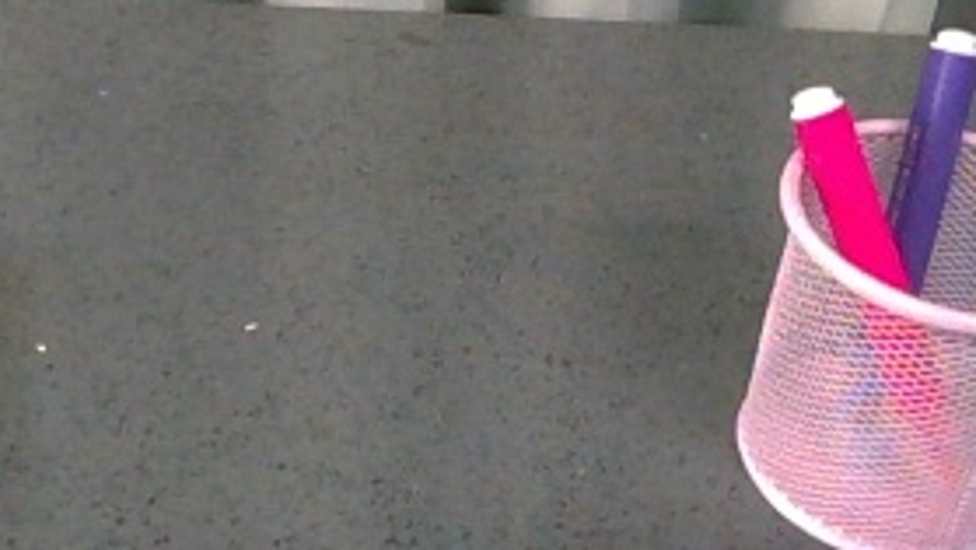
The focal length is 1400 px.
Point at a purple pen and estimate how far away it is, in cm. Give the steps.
Position in the image: (956, 61)
Opposite edges: (902, 256), (961, 33)
Apparent span = sqrt((961 - 902)**2 + (256 - 33)**2) = 231 px
Real span ~ 6.5 cm
Depth = focal length * real span / apparent span = 1400 * 6.5 / 231 = 39.4 cm
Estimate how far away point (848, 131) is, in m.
0.367
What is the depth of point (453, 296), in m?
0.488
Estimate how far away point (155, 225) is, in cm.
51.6
